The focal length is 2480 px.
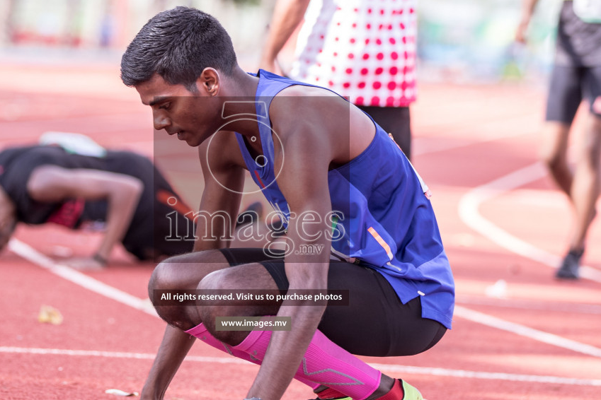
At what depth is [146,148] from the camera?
29988 mm

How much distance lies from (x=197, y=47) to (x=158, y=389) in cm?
128

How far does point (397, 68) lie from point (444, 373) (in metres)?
1.26

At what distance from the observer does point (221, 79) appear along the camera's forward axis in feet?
20.8

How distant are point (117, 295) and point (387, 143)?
5629 mm

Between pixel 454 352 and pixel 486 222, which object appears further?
pixel 486 222

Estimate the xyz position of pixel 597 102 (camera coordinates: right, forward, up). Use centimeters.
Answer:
(167, 1398, 55)

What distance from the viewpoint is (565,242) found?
18557 mm

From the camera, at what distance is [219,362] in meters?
9.91

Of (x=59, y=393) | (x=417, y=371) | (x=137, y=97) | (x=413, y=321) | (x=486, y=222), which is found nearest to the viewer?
(x=413, y=321)

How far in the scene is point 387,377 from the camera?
7.07 m

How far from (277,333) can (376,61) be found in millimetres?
3553

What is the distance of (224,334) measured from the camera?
6.61 metres

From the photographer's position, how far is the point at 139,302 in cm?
1209

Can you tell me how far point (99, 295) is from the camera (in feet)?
40.5

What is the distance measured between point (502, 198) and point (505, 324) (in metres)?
12.3

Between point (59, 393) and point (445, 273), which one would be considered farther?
point (59, 393)

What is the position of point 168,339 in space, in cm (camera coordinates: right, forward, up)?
(-38, 705, -40)

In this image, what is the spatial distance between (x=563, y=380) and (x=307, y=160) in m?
4.12

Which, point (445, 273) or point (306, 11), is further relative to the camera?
point (306, 11)

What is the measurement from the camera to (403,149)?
966 cm

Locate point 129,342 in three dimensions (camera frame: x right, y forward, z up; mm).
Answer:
(-716, 10383, -599)

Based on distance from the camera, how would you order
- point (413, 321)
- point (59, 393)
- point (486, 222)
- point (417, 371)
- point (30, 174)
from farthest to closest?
point (486, 222) → point (30, 174) → point (417, 371) → point (59, 393) → point (413, 321)
